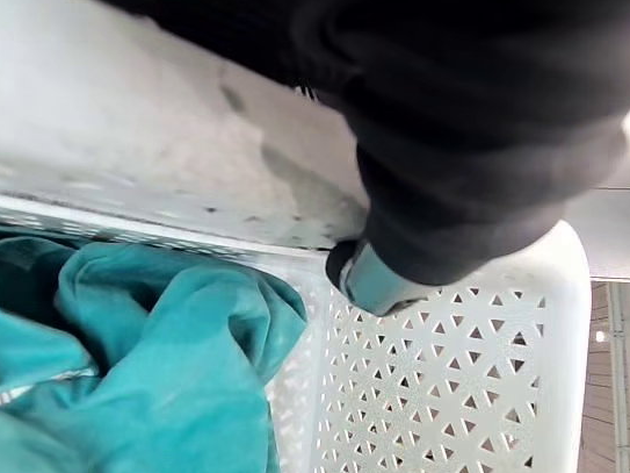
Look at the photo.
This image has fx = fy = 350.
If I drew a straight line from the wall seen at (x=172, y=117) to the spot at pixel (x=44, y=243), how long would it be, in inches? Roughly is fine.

About 4 inches.

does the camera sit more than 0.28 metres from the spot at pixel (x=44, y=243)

Nope.

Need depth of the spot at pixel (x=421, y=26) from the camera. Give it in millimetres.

Maybe 46 millimetres.

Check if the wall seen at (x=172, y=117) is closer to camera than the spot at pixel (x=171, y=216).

Yep.

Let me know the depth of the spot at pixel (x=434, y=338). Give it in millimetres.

It's 158 millimetres away.

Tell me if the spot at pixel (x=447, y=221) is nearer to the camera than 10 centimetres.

Yep.

